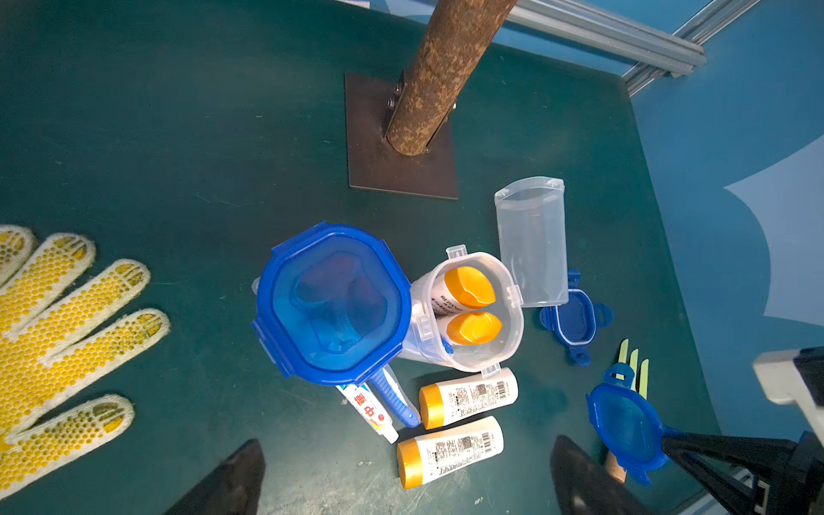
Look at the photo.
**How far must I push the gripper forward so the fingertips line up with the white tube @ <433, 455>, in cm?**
12.1 cm

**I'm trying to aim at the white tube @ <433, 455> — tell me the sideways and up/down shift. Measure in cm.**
2.7 cm to the right, 18.6 cm down

